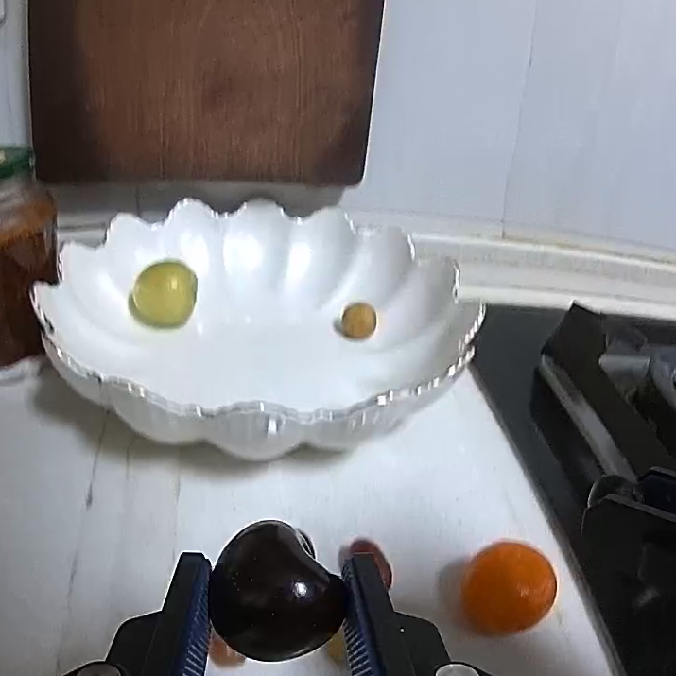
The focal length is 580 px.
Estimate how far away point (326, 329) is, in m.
0.429
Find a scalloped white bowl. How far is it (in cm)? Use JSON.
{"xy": [259, 378], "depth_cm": 37.9}
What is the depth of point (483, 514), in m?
0.306
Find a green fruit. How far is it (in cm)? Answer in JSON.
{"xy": [164, 292], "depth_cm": 39.4}
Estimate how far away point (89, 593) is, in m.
0.256
